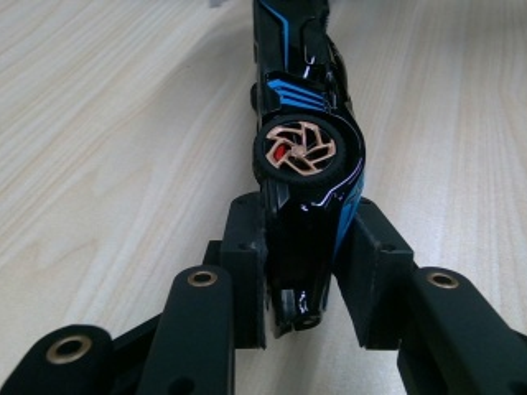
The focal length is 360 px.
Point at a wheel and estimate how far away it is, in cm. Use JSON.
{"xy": [298, 144], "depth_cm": 8.5}
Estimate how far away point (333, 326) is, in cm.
12.3
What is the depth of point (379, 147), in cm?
17.0
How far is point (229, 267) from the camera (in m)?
0.07
